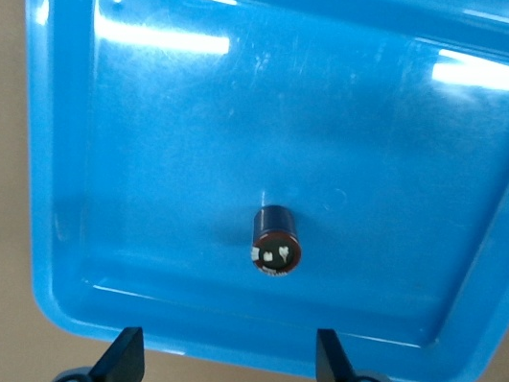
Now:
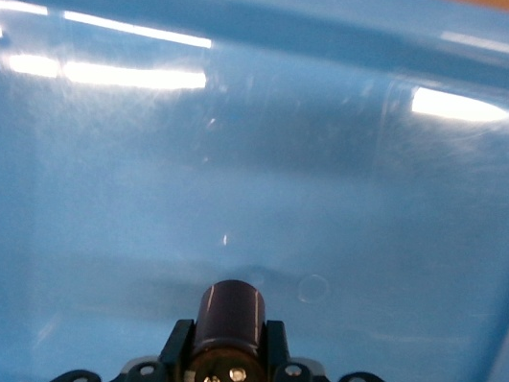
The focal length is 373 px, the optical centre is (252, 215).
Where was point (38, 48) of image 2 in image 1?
[143, 11]
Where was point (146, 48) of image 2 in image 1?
[221, 12]
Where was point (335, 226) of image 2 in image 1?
[354, 152]
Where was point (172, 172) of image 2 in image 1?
[235, 107]
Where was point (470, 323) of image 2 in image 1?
[454, 232]
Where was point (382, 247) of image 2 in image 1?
[390, 169]
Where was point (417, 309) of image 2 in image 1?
[414, 219]
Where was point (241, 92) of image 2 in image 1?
[289, 47]
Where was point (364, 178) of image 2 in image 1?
[378, 115]
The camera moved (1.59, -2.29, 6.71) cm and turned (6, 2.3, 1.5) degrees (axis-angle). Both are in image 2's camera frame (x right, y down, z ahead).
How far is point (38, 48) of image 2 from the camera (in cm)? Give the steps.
Same point in image 1: (143, 11)
Lens distortion: small
Without the rotation = (143, 11) rotated by (-6, -2.3, -1.5) degrees = (128, 60)
Parallax in x = 128 - 38 = 90 px
Pixels from centre = 128 - 252 = -124 px
Depth = (focal length · move right - pixels from centre · move ahead) / parallax = (373 · 1.59 - (-124) · 6.71) / 90 = (593.07 - (-832.04)) / 90 = 1425.11 / 90 = 15.8 cm
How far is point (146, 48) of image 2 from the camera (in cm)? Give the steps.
Same point in image 1: (221, 12)
Lens distortion: small
Without the rotation = (221, 12) rotated by (-6, -2.3, -1.5) degrees = (203, 60)
Parallax in x = 203 - 146 = 57 px
Pixels from centre = 203 - 252 = -49 px
Depth = (focal length · move right - pixels from centre · move ahead) / parallax = (373 · 1.59 - (-49) · 6.71) / 57 = (593.07 - (-328.79)) / 57 = 921.86 / 57 = 16.2 cm
